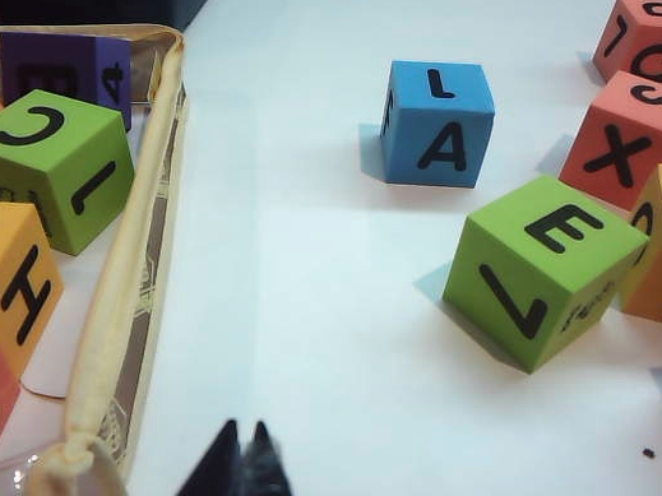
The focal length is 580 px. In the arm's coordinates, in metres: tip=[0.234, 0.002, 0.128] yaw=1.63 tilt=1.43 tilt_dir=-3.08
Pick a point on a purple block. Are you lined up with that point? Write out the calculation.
Purple block: pixel (80, 66)
Where the gripper would land, going straight down: below the image
Offset right in the image ≈ -0.105 m
Offset up in the image ≈ 0.227 m
Image right, in the arm's axes = (cos(yaw), sin(yaw)) = (cos(1.63), sin(1.63)) = (-0.059, 0.998)
Image up, in the arm's axes = (-sin(yaw), cos(yaw)) = (-0.998, -0.059)
Move = offset right · image right + offset up · image up = -0.105 · (-0.059, 0.998) + 0.227 · (-0.998, -0.059) = (-0.220, -0.118) m
New position = tip + move = (0.234, 0.002) + (-0.220, -0.118) = (0.014, -0.116) m
Distance to move = √((-0.220)² + (-0.118)²) = 0.250 m
Lined up (within 0.02 m)? 0.250 ≥ 0.02, so no
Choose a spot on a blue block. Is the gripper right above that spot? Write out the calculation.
Blue block: pixel (438, 117)
Where the gripper would land, going straight down: below the image
Offset right in the image ≈ 0.078 m
Offset up in the image ≈ 0.213 m
Image right, in the arm's axes = (cos(yaw), sin(yaw)) = (cos(1.63), sin(1.63)) = (-0.059, 0.998)
Image up, in the arm's axes = (-sin(yaw), cos(yaw)) = (-0.998, -0.059)
Move = offset right · image right + offset up · image up = 0.078 · (-0.059, 0.998) + 0.213 · (-0.998, -0.059) = (-0.217, 0.065) m
New position = tip + move = (0.234, 0.002) + (-0.217, 0.065) = (0.017, 0.067) m
Distance to move = √((-0.217)² + 0.065²) = 0.227 m
Lined up (within 0.02 m)? 0.227 ≥ 0.02, so no
